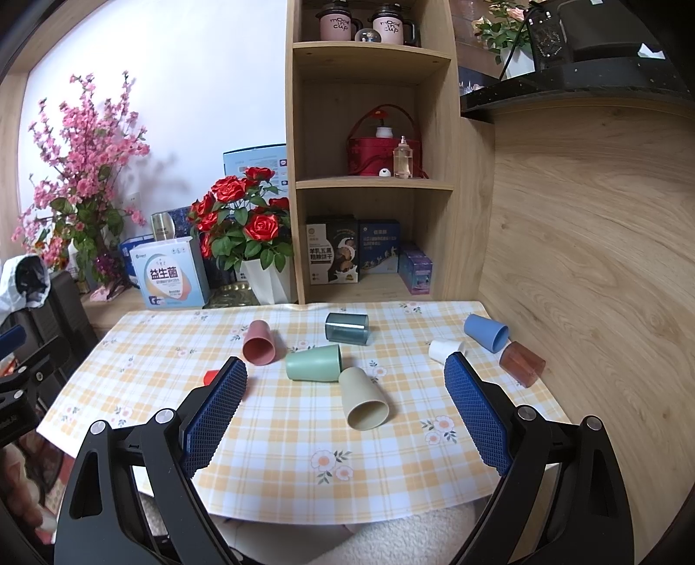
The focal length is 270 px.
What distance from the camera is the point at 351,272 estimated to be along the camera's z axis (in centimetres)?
95.3

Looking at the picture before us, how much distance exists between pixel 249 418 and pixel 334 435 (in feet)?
0.514

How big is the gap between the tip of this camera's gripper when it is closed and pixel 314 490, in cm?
31.1

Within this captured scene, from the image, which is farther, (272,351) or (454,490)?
(272,351)

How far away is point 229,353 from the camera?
58.7cm

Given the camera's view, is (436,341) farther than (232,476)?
Yes

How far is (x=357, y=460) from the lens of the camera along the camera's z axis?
1.155ft

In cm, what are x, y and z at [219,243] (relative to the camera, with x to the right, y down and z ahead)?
(-29.7, -10.9, 59.6)

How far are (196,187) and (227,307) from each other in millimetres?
536

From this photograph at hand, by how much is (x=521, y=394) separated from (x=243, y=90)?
1.277m

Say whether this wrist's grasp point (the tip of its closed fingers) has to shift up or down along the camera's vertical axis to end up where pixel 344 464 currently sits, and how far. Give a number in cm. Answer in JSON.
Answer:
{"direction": "down", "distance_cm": 23.1}

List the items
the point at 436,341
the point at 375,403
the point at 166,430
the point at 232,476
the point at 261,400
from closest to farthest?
the point at 166,430, the point at 232,476, the point at 375,403, the point at 261,400, the point at 436,341

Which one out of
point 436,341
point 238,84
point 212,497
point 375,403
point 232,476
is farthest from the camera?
point 238,84

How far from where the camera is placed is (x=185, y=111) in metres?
0.774

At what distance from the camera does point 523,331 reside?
542 mm

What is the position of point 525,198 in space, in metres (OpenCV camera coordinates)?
(0.431, -0.213, 0.499)

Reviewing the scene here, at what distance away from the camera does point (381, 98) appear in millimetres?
798

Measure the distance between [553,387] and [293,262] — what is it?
73.8 centimetres

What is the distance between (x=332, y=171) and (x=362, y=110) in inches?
10.31

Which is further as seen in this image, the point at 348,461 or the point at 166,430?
the point at 348,461

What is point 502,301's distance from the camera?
0.641 meters

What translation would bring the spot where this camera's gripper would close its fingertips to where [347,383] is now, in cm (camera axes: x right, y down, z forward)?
(0.7, 12.7, 31.2)

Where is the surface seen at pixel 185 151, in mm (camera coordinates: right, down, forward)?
(-643, -563, 855)

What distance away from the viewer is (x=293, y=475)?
0.326 meters

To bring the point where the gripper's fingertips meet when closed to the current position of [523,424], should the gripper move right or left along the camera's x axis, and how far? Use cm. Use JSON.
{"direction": "right", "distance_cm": 5.5}

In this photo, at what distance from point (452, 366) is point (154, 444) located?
11.5 cm

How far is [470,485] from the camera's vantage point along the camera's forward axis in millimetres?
287
